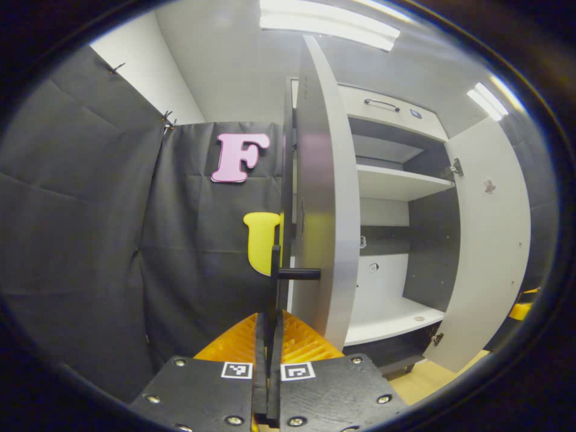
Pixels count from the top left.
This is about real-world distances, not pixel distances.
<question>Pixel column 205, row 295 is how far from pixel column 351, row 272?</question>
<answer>Estimated: 88.3 cm.</answer>
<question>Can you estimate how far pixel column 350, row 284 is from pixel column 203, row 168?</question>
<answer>Just about 91.1 cm.</answer>
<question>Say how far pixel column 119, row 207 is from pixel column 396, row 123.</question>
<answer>118.1 cm or so.</answer>
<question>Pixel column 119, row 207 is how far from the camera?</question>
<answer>Roughly 67.3 cm.</answer>
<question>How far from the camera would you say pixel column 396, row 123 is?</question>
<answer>Estimated at 40.7 cm.</answer>
